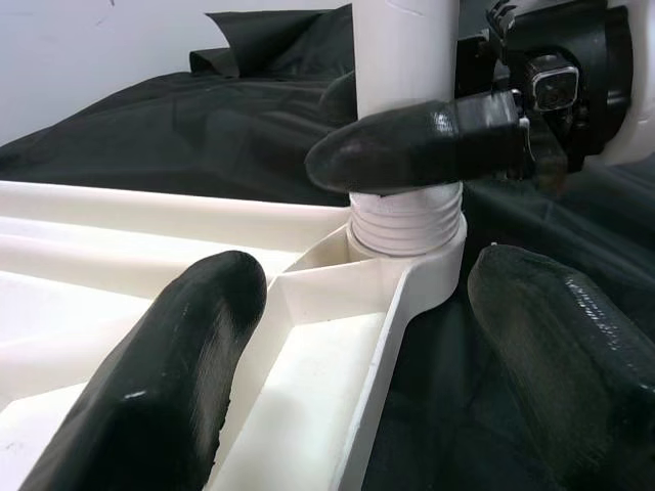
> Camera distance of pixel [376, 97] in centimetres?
15.1 centimetres
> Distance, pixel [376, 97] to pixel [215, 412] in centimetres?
12.0 centimetres
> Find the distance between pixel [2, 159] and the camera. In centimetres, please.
36.5 centimetres
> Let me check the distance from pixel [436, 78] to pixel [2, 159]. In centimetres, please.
39.5 centimetres
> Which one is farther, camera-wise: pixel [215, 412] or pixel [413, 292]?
Pixel [413, 292]
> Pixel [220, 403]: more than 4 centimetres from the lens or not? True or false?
True
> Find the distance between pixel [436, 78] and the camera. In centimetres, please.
14.2 centimetres
